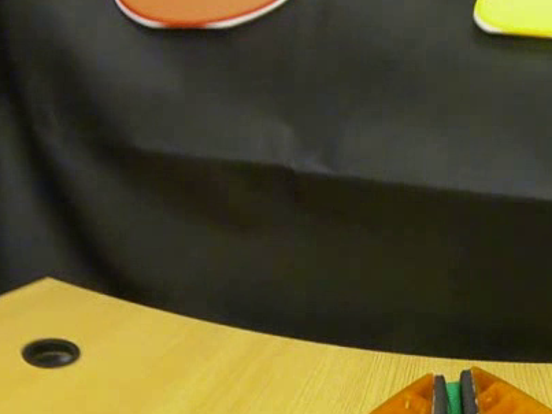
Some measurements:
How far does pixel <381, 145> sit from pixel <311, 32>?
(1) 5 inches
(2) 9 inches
(1)
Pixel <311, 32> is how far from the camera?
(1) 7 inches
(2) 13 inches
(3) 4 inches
(2)
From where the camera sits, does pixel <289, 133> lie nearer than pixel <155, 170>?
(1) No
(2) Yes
(2)
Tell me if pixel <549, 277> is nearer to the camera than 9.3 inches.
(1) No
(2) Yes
(1)
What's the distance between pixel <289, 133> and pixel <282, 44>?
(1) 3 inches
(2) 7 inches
(1)
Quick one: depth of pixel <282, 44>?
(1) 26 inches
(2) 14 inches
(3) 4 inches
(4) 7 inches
(2)
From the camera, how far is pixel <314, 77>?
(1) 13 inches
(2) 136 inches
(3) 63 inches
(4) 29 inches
(1)
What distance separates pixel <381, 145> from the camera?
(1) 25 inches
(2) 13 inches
(2)
